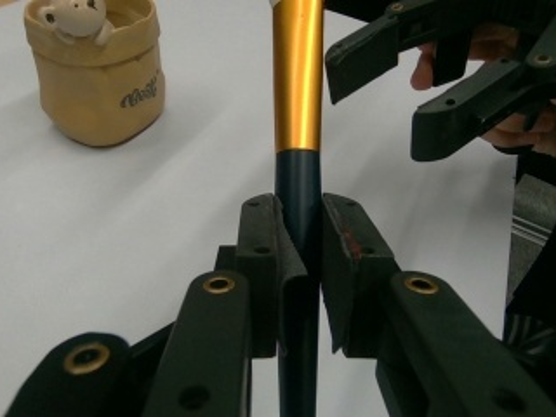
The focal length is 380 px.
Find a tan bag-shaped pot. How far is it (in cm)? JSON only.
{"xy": [103, 82], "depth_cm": 22.8}
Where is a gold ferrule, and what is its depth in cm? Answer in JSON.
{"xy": [289, 98], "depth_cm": 9.1}
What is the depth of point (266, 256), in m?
0.068
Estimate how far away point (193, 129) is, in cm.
28.9
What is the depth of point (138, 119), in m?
0.261
